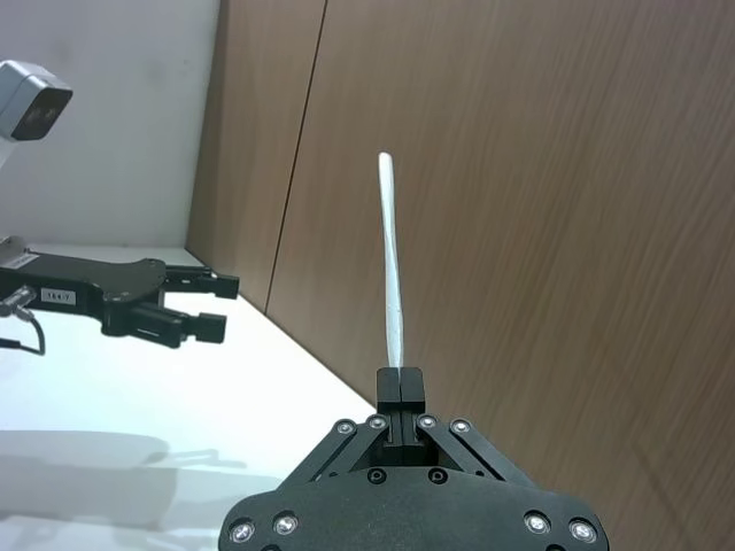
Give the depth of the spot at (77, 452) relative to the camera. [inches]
Looks like 15.5 in.
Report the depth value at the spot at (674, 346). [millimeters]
Somewhere near 340 mm.
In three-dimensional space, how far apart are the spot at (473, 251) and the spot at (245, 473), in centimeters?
I get 31.1 cm.
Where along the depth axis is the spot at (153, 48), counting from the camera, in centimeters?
I'd estimate 79.8 cm.
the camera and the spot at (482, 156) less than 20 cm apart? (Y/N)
N
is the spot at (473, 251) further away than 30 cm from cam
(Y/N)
Y
